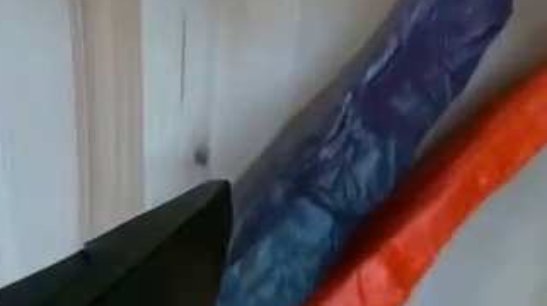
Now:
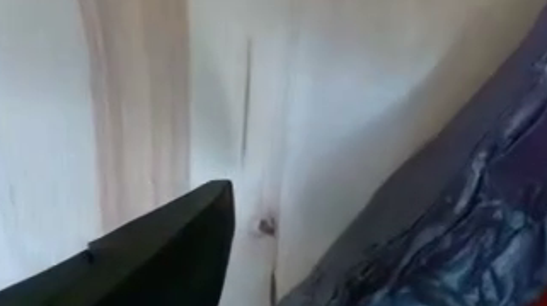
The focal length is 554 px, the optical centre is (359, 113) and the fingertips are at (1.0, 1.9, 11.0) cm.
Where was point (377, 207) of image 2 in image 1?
[277, 136]
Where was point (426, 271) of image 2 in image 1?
[307, 173]
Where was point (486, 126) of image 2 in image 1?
[353, 77]
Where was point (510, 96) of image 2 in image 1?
[368, 57]
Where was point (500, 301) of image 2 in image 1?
[358, 196]
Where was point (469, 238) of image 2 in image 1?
[337, 152]
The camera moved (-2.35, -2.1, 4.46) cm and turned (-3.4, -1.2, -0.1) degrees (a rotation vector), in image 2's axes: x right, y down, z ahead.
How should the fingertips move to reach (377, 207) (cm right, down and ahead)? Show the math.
Same point in image 1: (277, 136)
Lens distortion: small
With the camera's turn undone = (277, 136) rotated by (3.4, 1.2, 0.1) degrees = (289, 103)
Parallax in y = 103 - 207 = -104 px
Pixels from centre = 103 - 113 = -10 px
Depth = (focal length * move down - pixels from centre * move ahead) / parallax = (554 * (-2.1) - (-10) * 4.46) / (-104) = (-1163.4 - (-44.6)) / (-104) = -1118.8 / (-104) = 10.8 cm
Right of the camera = (x - centre x) * depth / focal length = (377 - 359) * 10.8 / 554 = 0.4 cm
Down from the camera = (y - centre y) * depth / focal length = (207 - 113) * 10.8 / 554 = 1.8 cm
From the fingertips = (right, down, depth) - fingertips = (0.4, 1.8, 10.8) - (1.0, 1.9, 11.0) = (-0.6, -0.1, -0.2) cm
Between the fingers? yes
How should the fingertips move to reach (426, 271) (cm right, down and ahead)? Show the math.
Same point in image 1: (307, 173)
Lens distortion: small
With the camera's turn undone = (307, 173) rotated by (3.4, 1.2, 0.1) degrees = (319, 140)
Parallax in y = 140 - 271 = -131 px
Pixels from centre = 140 - 113 = 27 px
Depth = (focal length * move down - pixels from centre * move ahead) / parallax = (554 * (-2.1) - 27 * 4.46) / (-131) = (-1163.4 - 120.42) / (-131) = -1283.82 / (-131) = 9.8 cm
Right of the camera = (x - centre x) * depth / focal length = (426 - 359) * 9.8 / 554 = 1.2 cm
Down from the camera = (y - centre y) * depth / focal length = (271 - 113) * 9.8 / 554 = 2.8 cm
From the fingertips = (right, down, depth) - fingertips = (1.2, 2.8, 9.8) - (1.0, 1.9, 11.0) = (0.2, 0.9, -1.2) cm
Between the fingers? yes
